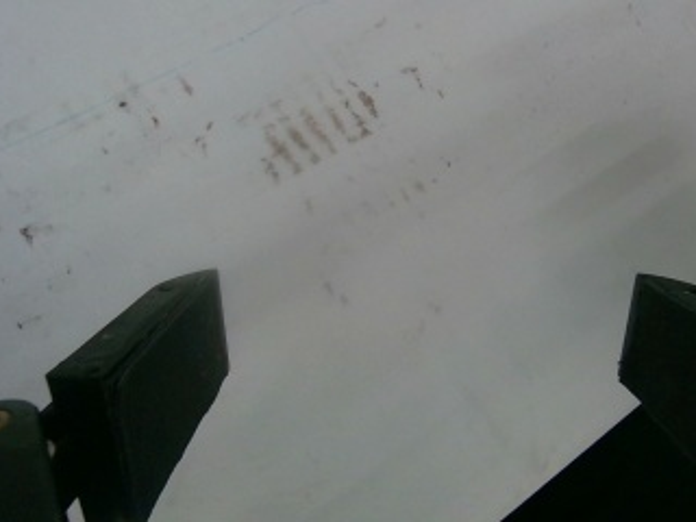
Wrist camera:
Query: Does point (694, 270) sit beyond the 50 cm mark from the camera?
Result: no
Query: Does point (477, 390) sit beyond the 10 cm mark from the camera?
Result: yes
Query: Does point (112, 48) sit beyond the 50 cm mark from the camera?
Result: no
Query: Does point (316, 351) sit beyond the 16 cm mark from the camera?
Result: yes
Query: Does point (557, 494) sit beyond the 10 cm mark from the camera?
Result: yes
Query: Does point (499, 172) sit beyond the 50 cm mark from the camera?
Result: no
